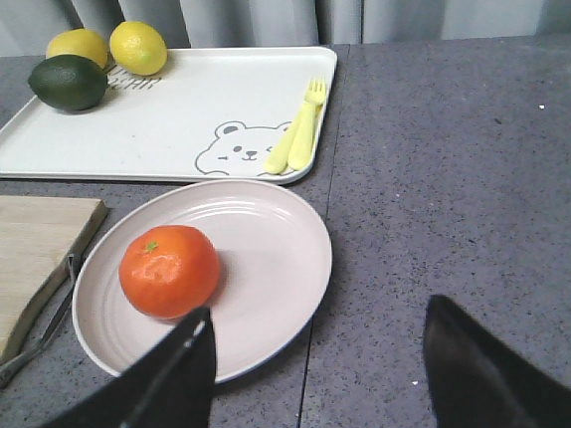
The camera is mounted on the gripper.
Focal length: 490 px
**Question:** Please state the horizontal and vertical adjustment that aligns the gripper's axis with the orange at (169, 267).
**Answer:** 10.7 centimeters to the left and 9.2 centimeters down

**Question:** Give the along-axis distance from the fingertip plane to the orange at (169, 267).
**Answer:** 20.9 centimeters

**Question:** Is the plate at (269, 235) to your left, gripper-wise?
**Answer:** yes

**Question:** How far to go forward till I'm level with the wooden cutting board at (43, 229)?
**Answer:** 31.3 centimeters

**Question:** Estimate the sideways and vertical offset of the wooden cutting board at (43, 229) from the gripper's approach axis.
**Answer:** 25.3 centimeters to the left and 10.9 centimeters down

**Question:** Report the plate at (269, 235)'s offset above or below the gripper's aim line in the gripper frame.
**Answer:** 10.4 centimeters down

